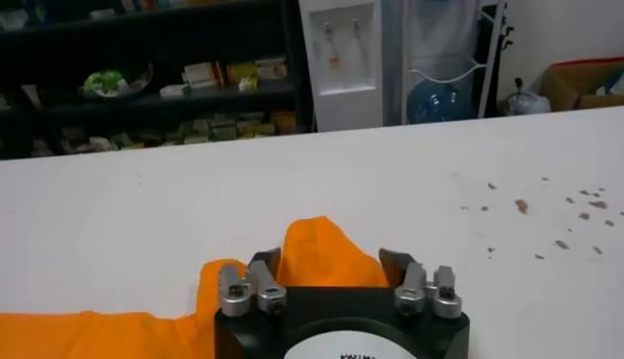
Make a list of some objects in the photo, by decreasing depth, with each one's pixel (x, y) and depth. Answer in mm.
1. black shelf: [147, 108]; 1900 mm
2. black shelf: [172, 17]; 1584 mm
3. cardboard box: [571, 86]; 1558 mm
4. plastic bag: [522, 102]; 1449 mm
5. blue water jug: [429, 101]; 1448 mm
6. orange cloth: [315, 252]; 238 mm

